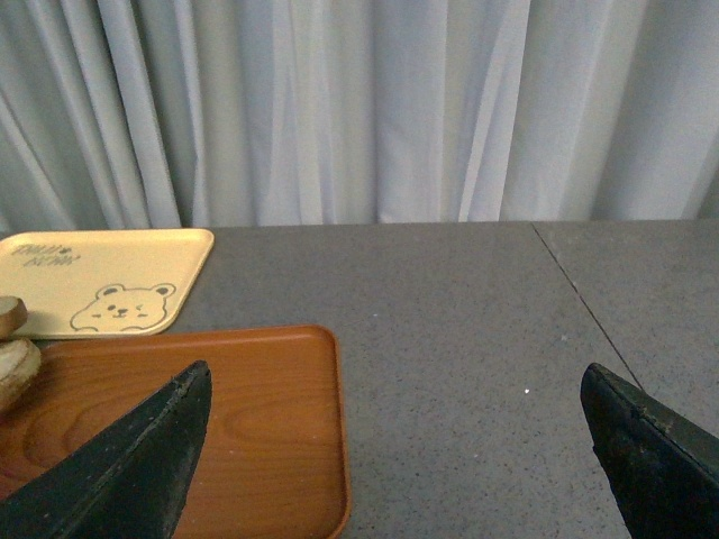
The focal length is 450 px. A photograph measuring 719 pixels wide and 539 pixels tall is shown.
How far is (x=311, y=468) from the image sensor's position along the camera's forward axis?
1.127 feet

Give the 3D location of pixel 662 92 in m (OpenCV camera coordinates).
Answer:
(0.397, -0.240, 0.582)

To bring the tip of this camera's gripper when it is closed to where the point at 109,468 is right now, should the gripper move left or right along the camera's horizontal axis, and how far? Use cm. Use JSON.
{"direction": "left", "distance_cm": 4.5}

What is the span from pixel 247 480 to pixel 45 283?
1.346 ft

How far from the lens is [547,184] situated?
2.093 feet

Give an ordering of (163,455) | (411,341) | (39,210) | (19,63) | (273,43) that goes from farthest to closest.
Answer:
(39,210) > (19,63) > (273,43) > (411,341) > (163,455)

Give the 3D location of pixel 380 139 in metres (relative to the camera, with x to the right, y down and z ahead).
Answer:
(0.028, -0.185, 0.611)

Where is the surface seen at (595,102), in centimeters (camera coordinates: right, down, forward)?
(31.5, -23.0, 59.2)

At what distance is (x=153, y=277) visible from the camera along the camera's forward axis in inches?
22.32

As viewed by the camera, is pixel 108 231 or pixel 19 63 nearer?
pixel 19 63

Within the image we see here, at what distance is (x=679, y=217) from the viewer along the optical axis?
0.683 meters

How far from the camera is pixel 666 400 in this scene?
0.399 metres

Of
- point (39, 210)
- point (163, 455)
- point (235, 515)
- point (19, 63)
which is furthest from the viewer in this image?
point (39, 210)

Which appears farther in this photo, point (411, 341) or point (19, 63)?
point (19, 63)

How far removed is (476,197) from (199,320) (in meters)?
0.415

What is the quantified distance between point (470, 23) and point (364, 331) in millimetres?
376

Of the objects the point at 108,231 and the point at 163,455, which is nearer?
the point at 163,455

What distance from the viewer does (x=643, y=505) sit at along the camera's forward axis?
3.16 inches

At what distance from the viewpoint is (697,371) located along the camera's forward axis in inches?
16.86

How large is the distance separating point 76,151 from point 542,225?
2.253 feet

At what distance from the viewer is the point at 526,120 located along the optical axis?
23.22 inches

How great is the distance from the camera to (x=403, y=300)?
52.5 centimetres

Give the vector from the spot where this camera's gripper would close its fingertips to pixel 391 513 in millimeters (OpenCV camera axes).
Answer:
(15, 148, 216)

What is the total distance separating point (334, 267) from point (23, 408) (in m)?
0.353

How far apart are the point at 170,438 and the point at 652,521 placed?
87 mm

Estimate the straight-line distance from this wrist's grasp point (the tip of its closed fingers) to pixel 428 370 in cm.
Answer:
34.3

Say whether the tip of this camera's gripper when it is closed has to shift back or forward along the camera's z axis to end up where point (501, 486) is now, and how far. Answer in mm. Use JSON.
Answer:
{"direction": "forward", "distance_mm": 233}
